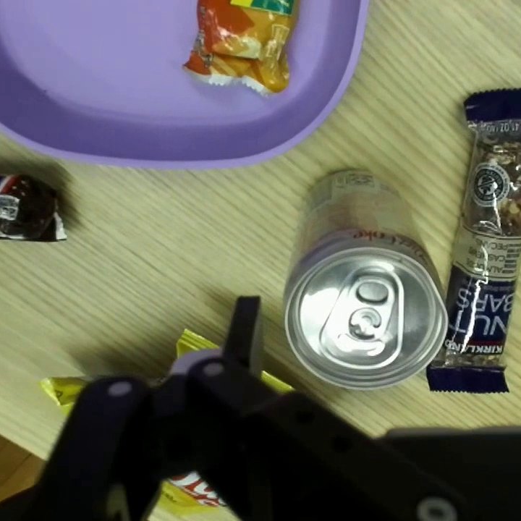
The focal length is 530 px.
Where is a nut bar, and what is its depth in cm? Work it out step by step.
Location: (495, 239)
Edges: (476, 393), (518, 88)
Apparent span = √((518 − 476)² + (393 − 88)²) = 308 px
Actual span ≈ 15.8 cm
Depth = focal length × actual span ÷ apparent span = 530 × 15.8 ÷ 308 = 27.2 cm
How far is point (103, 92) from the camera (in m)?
0.25
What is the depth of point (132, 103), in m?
0.25
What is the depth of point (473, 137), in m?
0.26
